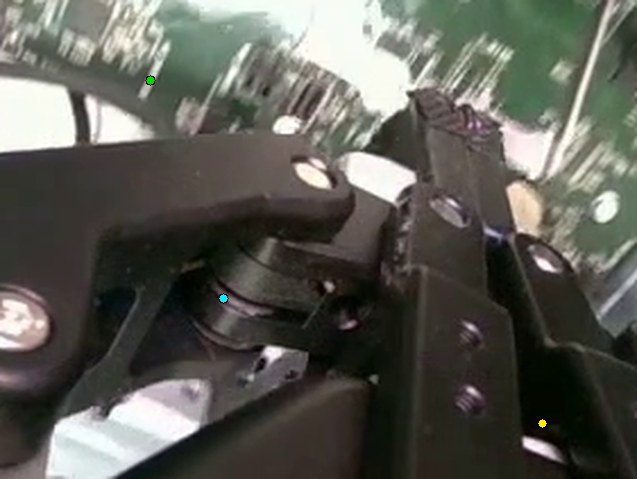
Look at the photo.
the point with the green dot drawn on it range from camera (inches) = 9
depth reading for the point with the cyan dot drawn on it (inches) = 4
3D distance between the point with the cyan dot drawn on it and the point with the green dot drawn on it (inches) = 6
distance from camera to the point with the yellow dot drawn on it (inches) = 4
